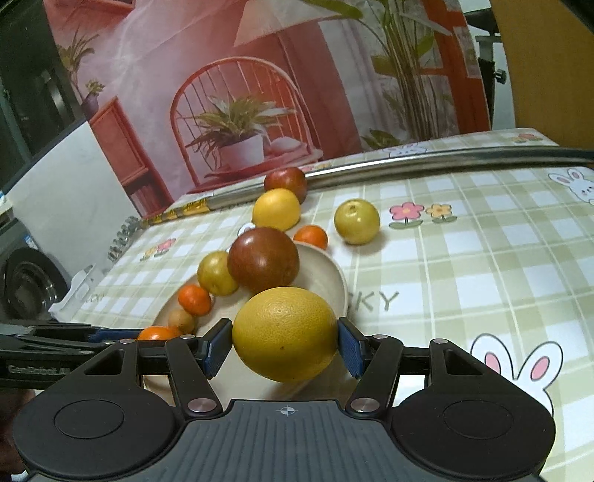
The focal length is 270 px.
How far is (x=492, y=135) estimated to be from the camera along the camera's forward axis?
1.252ft

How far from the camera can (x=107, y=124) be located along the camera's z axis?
0.745 metres

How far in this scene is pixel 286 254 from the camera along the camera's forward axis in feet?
0.795

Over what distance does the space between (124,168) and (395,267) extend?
38.65 inches

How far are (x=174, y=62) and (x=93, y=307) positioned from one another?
0.682m

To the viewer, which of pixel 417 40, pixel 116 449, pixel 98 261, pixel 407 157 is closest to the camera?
pixel 116 449

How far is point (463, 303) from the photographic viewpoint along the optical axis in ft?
0.588

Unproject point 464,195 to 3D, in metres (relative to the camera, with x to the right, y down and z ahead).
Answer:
(0.215, -0.076, 0.276)

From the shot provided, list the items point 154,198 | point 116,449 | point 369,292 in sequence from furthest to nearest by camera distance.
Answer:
1. point 154,198
2. point 369,292
3. point 116,449

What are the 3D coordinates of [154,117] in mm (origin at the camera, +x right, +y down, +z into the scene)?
(-408, -448, 723)

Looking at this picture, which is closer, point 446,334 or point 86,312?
point 446,334

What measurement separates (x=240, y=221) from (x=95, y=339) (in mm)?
308

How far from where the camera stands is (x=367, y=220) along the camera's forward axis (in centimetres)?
26.0

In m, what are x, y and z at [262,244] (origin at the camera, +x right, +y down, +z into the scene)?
(-0.019, -0.013, 0.239)

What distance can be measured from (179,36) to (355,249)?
0.764 meters

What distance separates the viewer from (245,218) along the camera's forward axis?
44.4 centimetres

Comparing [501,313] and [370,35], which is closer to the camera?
[501,313]

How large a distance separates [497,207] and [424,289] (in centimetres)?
14.9

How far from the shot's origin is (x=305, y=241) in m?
0.282

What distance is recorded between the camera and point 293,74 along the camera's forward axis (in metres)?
0.598

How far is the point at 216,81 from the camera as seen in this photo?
0.634m

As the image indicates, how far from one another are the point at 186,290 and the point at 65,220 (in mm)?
1452
